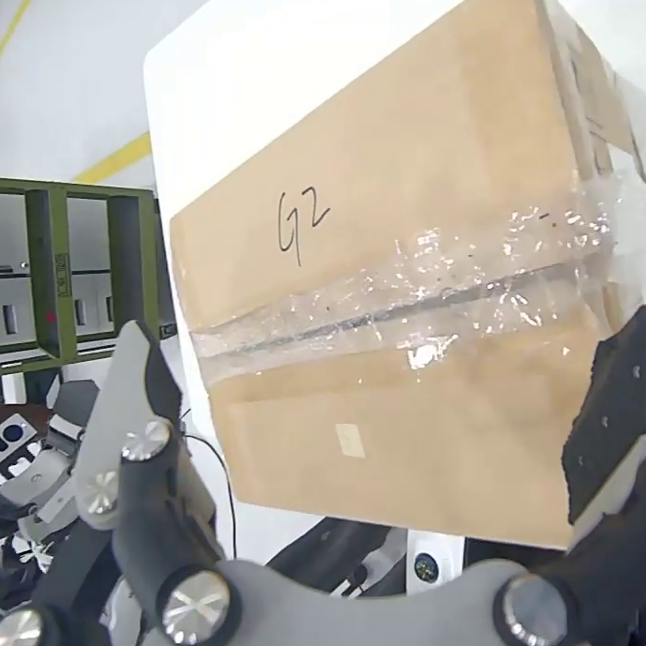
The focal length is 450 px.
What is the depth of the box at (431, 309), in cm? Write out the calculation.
Real size ≈ 23.0 cm
Edges: (365, 73), (496, 539)
Apparent size = √((496 - 365)² + (539 - 73)²) = 484 px
Depth = focal length × real size / apparent size = 450 × 23.0 / 484 = 21.4 cm
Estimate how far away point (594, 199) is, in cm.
15.9
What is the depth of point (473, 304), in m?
0.194
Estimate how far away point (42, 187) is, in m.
1.444
